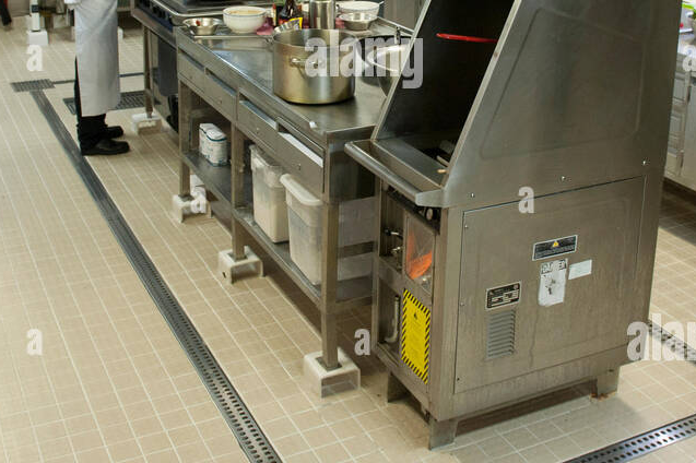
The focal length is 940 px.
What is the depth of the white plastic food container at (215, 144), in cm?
476.2
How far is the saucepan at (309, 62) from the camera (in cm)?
361.7
